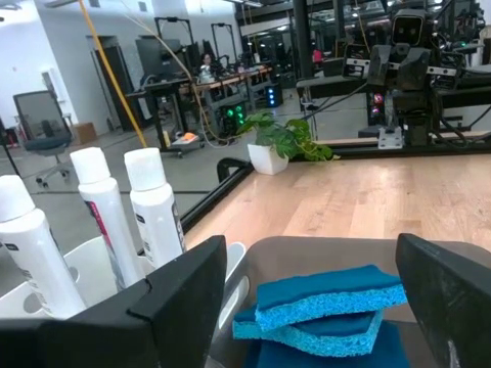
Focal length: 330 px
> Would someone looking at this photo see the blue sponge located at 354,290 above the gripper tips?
no
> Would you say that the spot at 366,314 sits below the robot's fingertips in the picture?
yes
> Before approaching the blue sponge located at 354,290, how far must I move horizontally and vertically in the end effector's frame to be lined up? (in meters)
right by 0.041 meters; down by 0.087 meters
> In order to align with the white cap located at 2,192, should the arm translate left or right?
left
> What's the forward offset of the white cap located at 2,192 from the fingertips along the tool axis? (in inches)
4.8 inches
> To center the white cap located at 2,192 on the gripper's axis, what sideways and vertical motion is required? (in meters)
left by 0.208 meters; down by 0.028 meters
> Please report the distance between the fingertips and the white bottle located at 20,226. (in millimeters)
233 millimeters
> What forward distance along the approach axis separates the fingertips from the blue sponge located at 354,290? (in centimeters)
9.1 centimeters
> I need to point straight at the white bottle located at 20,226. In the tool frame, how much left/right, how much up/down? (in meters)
left by 0.196 meters; down by 0.051 meters
